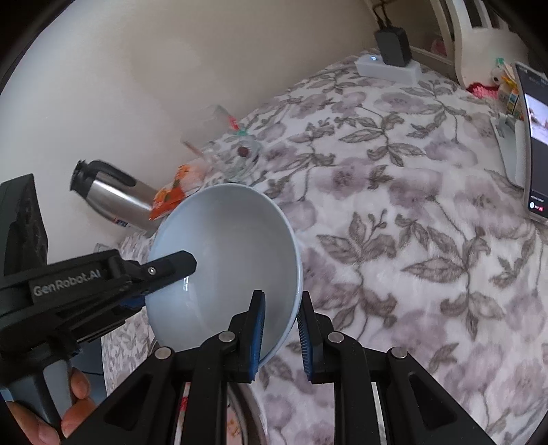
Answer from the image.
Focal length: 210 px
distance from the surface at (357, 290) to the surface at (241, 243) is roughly 114 millimetres
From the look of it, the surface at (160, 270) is 115 millimetres from the camera.
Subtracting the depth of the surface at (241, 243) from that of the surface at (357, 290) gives 41 millimetres.
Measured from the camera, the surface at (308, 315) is 91 millimetres away.
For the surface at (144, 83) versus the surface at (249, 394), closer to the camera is the surface at (249, 394).
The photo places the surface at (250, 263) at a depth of 139 millimetres.
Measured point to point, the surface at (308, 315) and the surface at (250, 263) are 60 millimetres apart.
